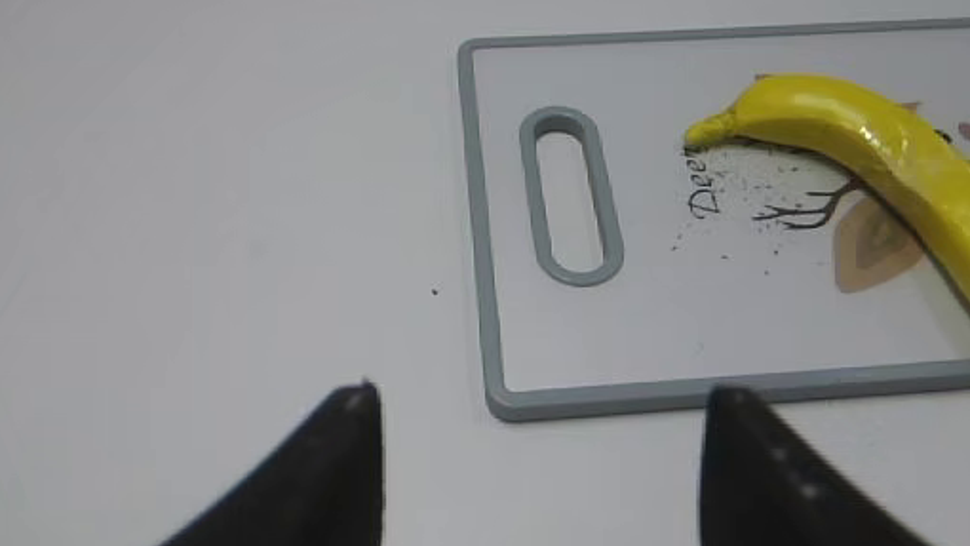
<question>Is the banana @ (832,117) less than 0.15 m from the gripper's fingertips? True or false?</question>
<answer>false</answer>
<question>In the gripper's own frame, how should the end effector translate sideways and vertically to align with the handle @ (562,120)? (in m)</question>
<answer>0.014 right; 0.055 down</answer>
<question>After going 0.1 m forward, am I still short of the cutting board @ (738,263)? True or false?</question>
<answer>true</answer>
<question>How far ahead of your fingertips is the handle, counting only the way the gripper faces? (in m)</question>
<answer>0.370</answer>
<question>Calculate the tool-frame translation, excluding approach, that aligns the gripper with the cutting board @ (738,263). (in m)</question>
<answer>0.093 right; 0.100 down</answer>
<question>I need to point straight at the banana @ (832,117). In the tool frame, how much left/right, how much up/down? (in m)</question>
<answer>0.142 right; 0.043 down</answer>
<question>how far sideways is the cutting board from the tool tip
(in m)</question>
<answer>0.093 right</answer>
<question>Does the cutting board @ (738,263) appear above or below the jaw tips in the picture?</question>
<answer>above</answer>
